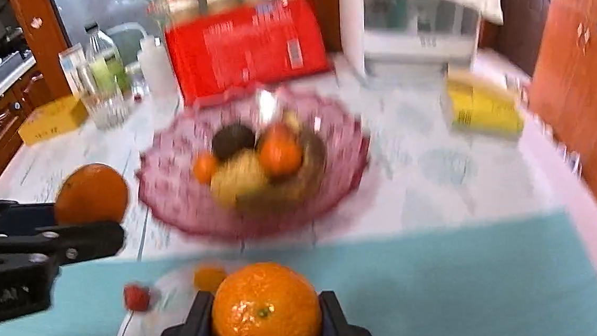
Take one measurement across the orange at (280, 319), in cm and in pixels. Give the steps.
True size ≈ 3.7 cm
Edge pixels: (212, 319), (321, 319)
Size in pixels = 321 - 212 = 109 px
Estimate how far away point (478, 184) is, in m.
0.366
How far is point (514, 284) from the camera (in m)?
0.271
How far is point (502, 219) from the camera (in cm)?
32.6
